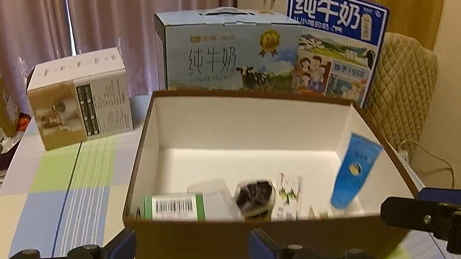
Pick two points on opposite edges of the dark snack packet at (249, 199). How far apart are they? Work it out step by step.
Physical size ≈ 5.6 cm
Edge pixels: (234, 199), (275, 199)
Apparent size = 275 − 234 = 41 px
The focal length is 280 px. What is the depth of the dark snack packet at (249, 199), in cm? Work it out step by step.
Depth = focal length × physical size / apparent size = 280 × 5.6 / 41 = 38.2 cm
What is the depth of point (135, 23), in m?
1.256
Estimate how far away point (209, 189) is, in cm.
42.2
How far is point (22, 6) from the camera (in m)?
1.029
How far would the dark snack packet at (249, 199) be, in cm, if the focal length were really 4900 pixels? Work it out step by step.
Depth = focal length × physical size / apparent size = 4900 × 5.6 / 41 = 669.3 cm
